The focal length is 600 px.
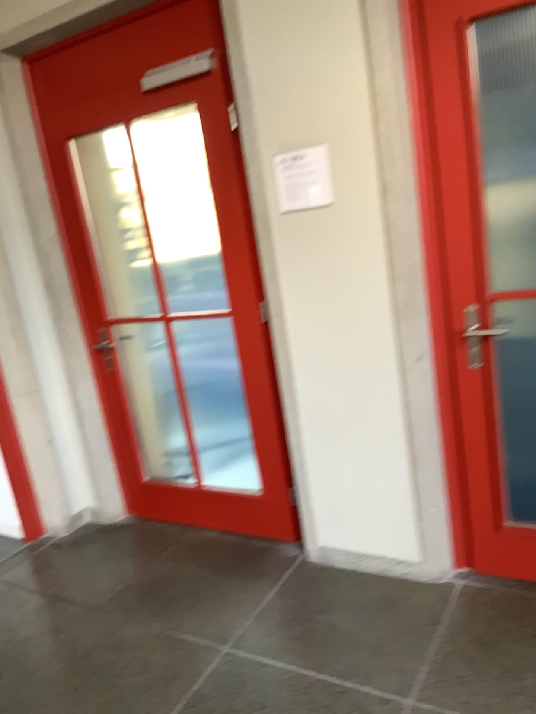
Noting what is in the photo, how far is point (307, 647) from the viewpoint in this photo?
2115mm

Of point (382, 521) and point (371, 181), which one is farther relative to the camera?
point (382, 521)

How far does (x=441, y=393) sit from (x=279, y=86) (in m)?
1.26

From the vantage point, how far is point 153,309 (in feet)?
10.6

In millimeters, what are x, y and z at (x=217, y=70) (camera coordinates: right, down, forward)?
(-200, -1110, 2340)

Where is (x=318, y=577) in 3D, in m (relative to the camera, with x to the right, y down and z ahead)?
(0.21, 0.93, 2.52)

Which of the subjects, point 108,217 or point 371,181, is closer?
point 371,181

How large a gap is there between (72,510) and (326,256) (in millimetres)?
2145

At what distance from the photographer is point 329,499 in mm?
2543

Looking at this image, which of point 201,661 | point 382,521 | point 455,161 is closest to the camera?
point 455,161

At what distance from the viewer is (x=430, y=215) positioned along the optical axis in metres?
2.11

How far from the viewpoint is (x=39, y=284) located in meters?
3.09

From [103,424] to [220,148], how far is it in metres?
1.55

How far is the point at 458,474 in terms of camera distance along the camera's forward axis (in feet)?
7.52

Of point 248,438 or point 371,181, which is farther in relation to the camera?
point 248,438

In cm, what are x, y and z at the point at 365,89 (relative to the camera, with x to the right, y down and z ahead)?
(32, -89, 201)

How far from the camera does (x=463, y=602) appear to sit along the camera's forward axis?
222cm

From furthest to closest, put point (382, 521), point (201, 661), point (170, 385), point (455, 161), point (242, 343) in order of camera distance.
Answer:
point (170, 385), point (242, 343), point (382, 521), point (201, 661), point (455, 161)

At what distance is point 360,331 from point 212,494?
1228mm

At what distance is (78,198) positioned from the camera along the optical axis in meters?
2.88

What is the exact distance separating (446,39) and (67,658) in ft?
8.33

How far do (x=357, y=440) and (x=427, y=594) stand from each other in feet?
2.08

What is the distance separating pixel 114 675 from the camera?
214 cm
